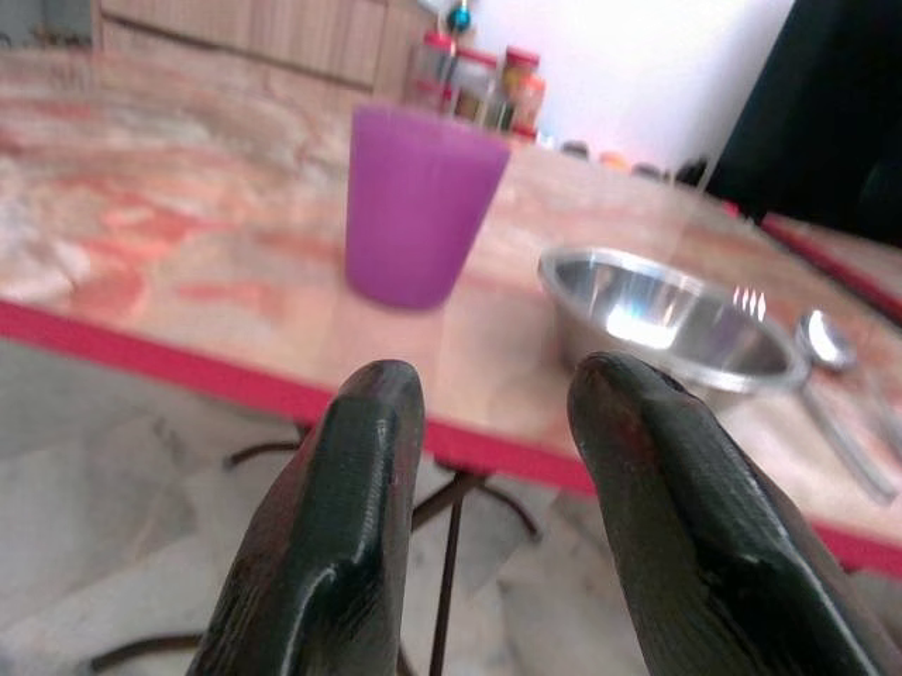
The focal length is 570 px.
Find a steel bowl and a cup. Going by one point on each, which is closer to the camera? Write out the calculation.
Steel bowl: pixel (630, 303), depth ≈ 27.9 cm
Cup: pixel (427, 172), depth ≈ 22.5 cm
Compare the depths: 22.5 < 27.9
Answer: cup
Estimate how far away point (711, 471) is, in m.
0.063
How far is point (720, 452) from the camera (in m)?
0.066
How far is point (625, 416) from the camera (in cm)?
7.9
